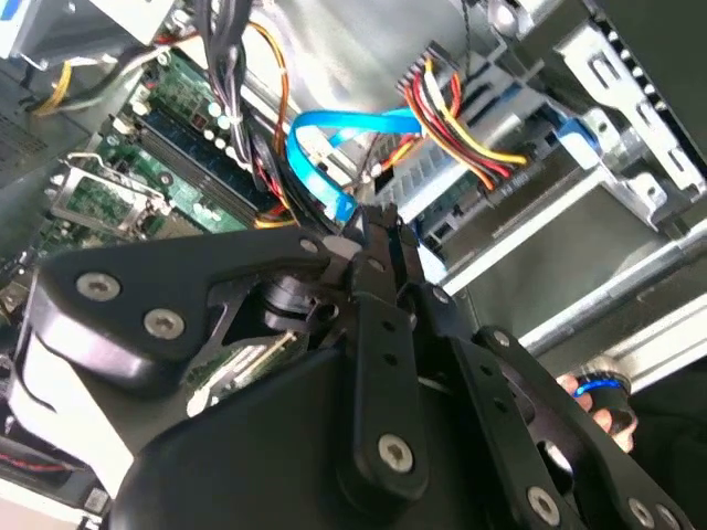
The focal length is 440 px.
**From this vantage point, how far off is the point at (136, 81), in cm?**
about 29 cm

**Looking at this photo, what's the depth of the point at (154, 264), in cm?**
about 8 cm

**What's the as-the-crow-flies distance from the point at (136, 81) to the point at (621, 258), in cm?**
about 31 cm

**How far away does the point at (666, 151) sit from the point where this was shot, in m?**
about 0.15 m

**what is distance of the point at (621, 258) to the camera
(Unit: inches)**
about 8 in

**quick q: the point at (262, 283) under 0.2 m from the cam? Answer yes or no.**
yes

